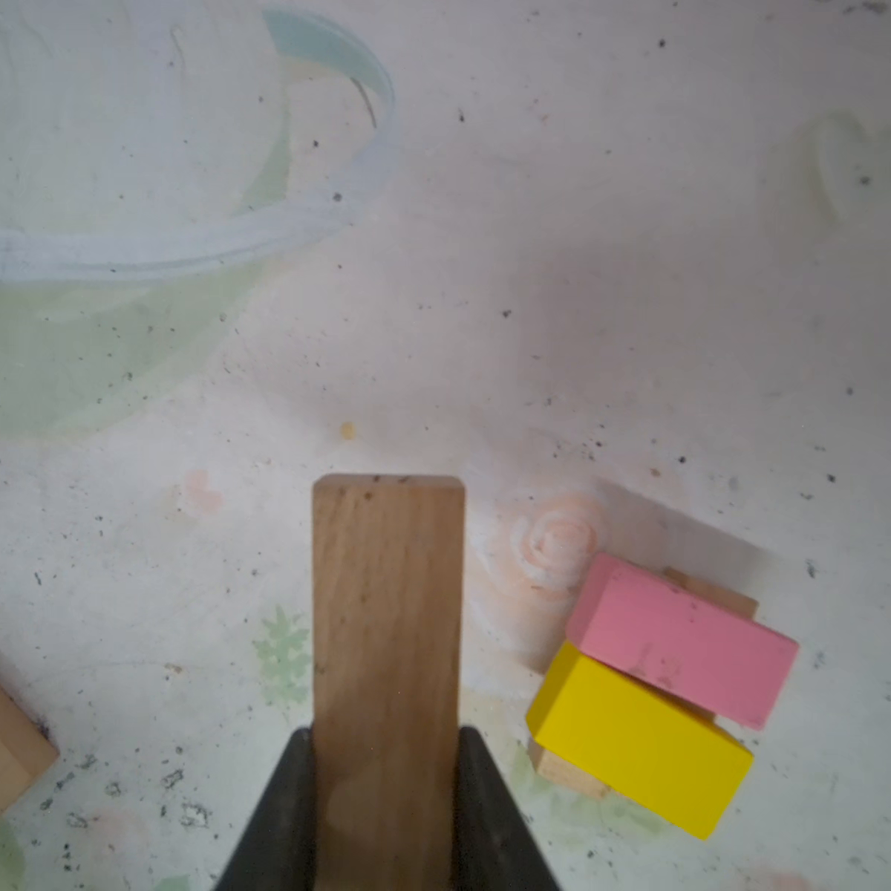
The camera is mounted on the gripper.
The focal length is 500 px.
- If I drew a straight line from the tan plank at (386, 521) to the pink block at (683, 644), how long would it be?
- 12.4 cm
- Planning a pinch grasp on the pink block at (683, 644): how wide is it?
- 2.8 cm
